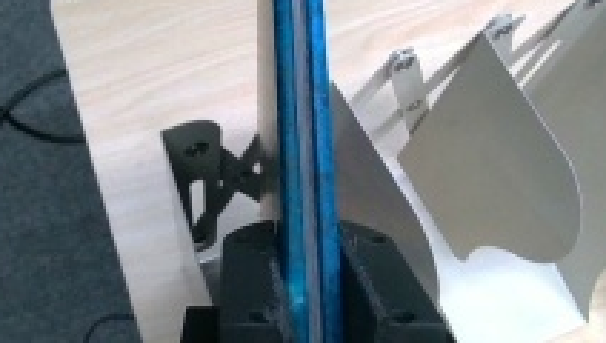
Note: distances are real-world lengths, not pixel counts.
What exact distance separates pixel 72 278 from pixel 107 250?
0.074 metres

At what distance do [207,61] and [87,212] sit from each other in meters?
0.697

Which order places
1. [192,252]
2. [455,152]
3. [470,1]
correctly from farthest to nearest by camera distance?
[470,1] → [192,252] → [455,152]

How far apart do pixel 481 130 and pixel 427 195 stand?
9.3cm

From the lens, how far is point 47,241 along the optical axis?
101.7 centimetres

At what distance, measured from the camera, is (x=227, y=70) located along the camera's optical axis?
0.438 m

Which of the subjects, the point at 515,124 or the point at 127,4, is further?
the point at 127,4

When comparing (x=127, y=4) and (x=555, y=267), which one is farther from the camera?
(x=127, y=4)

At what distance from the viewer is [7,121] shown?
110.0 cm

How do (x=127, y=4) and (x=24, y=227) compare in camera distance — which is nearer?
(x=127, y=4)

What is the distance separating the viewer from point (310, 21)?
4.23 inches

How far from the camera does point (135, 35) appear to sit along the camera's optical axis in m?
0.439

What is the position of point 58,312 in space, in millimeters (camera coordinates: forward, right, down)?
(969, -400, 231)

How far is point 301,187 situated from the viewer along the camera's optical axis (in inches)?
3.74

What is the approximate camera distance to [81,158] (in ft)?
3.570

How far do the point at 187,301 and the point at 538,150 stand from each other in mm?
211

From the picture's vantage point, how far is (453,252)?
0.401 m

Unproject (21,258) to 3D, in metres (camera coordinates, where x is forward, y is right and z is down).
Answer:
(0.998, -0.474, 0.145)

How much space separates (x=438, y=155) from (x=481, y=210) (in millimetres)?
40

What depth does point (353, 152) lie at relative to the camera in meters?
0.268

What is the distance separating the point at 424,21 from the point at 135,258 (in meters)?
0.274

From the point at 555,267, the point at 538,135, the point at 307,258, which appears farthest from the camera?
the point at 555,267

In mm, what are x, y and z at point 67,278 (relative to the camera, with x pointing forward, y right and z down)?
(995, -394, 178)
